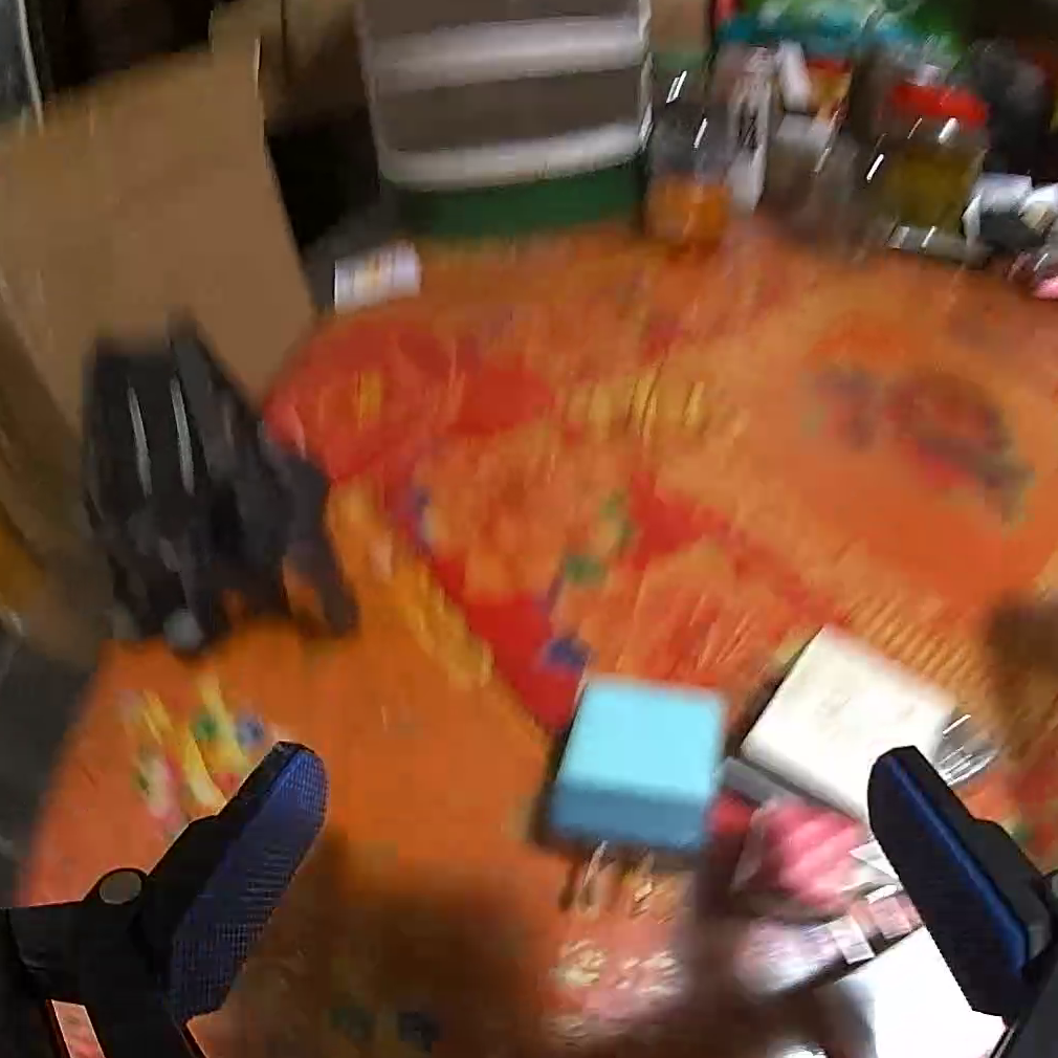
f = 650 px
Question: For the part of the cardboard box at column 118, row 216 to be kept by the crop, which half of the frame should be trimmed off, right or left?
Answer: right

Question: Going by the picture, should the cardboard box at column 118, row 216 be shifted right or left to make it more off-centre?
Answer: left

